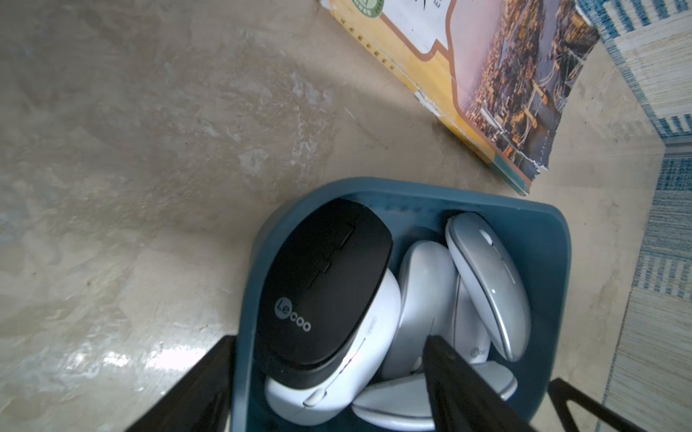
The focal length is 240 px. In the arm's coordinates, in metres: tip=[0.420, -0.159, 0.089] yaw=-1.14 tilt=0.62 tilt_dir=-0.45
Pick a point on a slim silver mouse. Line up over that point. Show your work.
Slim silver mouse: at (487, 284)
Going straight down, the gripper lands at: (318, 326)
Error right in the image ≈ 0.118 m
Error up in the image ≈ -0.002 m
Image right, in the arm's axes = (cos(yaw), sin(yaw)) = (cos(-1.14), sin(-1.14)) = (0.418, -0.909)
Image up, in the arm's axes = (-sin(yaw), cos(yaw)) = (0.909, 0.418)
Move = error right * image right + error up * image up = 0.118 * (0.418, -0.909) + (-0.002) * (0.909, 0.418) = (0.048, -0.108) m
Goal = tip + move = (0.420, -0.159) + (0.048, -0.108) = (0.468, -0.267) m
Length of the move = sqrt(0.048^2 + (-0.108)^2) = 0.118 m
Lined up before moving (within 0.02 m)? 0.118 >= 0.02, so no
